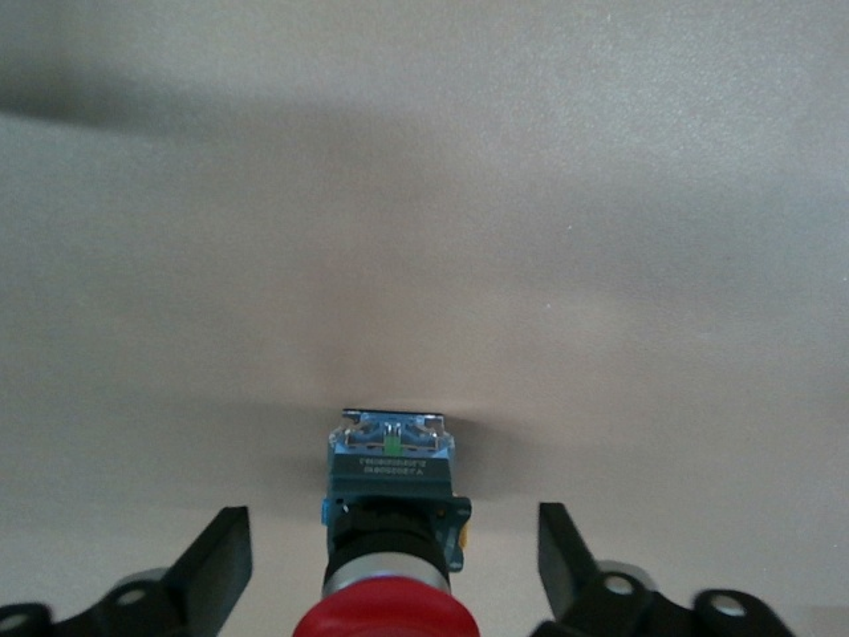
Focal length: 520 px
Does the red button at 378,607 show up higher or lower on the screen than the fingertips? Lower.
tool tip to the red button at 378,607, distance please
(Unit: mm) 51 millimeters.
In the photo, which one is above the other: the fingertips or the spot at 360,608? The fingertips.
